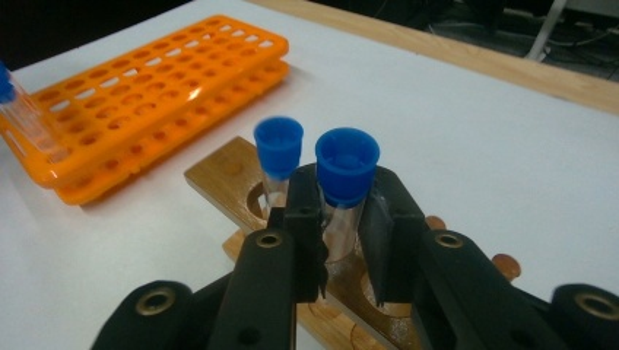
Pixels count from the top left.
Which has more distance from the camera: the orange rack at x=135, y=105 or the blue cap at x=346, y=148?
the orange rack
